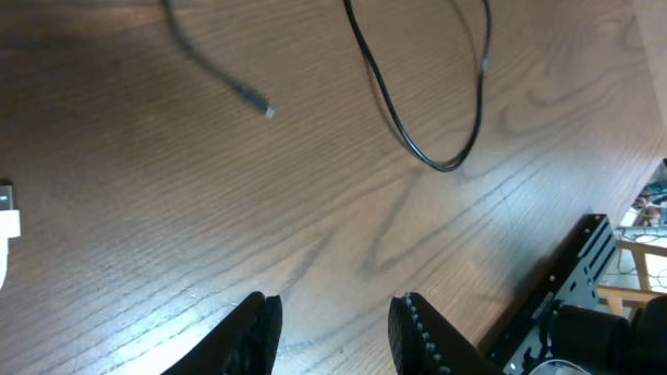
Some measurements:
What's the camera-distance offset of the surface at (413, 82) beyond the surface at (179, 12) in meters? The surface at (413, 82) sits 0.105 m further back.
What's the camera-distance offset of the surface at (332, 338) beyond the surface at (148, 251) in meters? The surface at (332, 338) sits 0.062 m further back.
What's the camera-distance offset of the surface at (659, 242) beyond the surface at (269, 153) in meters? The surface at (659, 242) sits 2.073 m further back.
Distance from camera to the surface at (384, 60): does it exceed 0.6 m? no
